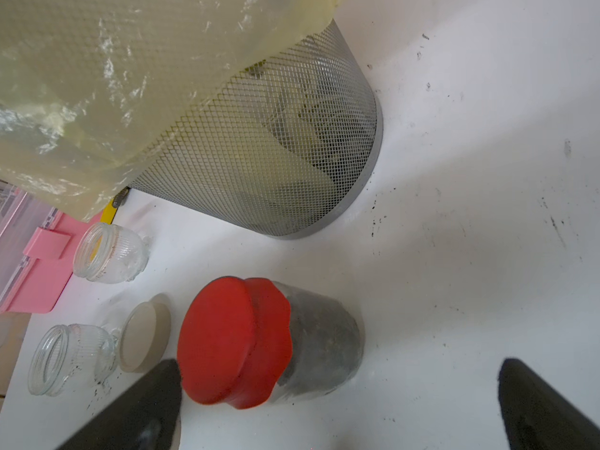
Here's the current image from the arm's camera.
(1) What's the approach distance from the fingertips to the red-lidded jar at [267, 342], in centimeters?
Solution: 6.5 centimeters along the approach axis.
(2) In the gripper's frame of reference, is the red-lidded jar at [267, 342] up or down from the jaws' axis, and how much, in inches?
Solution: The gripper should go 2.4 inches down.
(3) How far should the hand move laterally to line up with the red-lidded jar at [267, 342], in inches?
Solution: 1.6 inches left, roughly.
